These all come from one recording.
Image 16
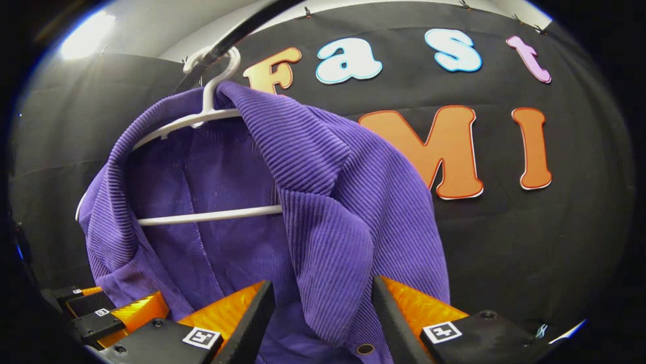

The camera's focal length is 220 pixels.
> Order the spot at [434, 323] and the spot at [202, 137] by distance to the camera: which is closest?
the spot at [434, 323]
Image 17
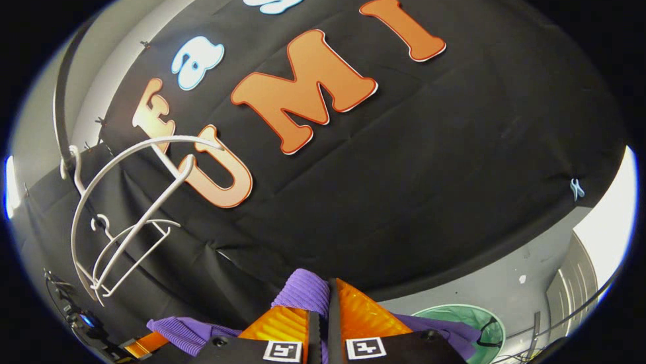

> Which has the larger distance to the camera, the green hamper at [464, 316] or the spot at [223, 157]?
the spot at [223, 157]
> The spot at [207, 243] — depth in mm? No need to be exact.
about 872mm
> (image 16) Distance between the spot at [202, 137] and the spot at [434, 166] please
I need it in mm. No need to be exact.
about 610mm
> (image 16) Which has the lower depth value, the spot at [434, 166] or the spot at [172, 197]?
the spot at [172, 197]
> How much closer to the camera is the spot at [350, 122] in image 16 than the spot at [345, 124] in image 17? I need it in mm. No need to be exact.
431mm
